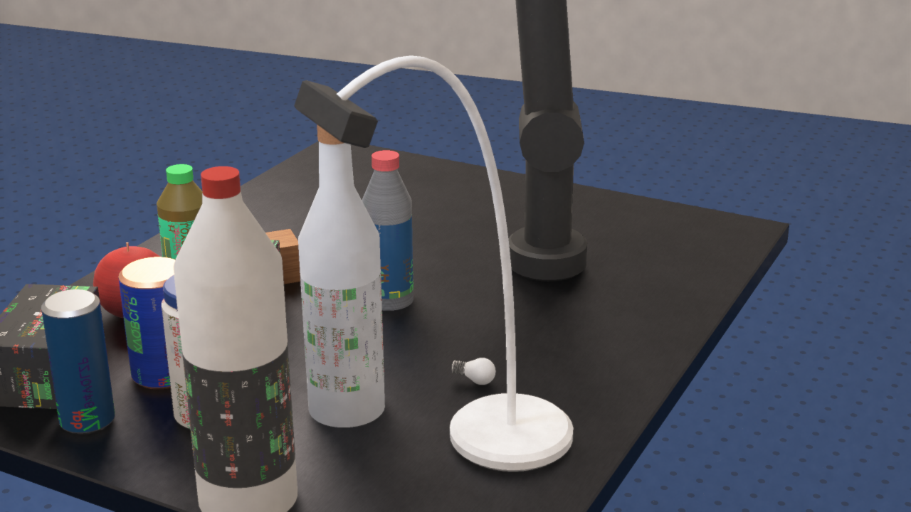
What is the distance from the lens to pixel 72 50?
4.671 metres

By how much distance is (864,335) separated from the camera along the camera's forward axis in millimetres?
2781

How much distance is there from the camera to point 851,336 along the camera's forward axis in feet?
9.106

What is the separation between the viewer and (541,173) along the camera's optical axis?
1522mm

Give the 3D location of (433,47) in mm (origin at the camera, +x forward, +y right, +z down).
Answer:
(4393, -72, -696)

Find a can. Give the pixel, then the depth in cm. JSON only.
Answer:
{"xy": [78, 361], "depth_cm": 123.2}

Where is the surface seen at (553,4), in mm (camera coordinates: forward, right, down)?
(1438, 107, -274)

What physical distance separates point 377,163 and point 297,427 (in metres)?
0.318

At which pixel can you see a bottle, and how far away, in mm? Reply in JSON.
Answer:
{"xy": [341, 296], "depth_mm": 1218}

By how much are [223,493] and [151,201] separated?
241.3 cm

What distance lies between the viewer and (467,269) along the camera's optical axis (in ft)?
5.219

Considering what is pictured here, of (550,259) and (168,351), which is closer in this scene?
(168,351)

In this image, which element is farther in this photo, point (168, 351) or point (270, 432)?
point (168, 351)

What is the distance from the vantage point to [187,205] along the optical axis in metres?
1.522

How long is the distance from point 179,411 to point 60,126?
2.892 meters

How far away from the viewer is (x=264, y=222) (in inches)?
67.63

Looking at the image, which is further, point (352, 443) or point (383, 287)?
point (383, 287)

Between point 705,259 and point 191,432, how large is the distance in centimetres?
73.4

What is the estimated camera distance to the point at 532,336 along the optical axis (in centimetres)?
144.1
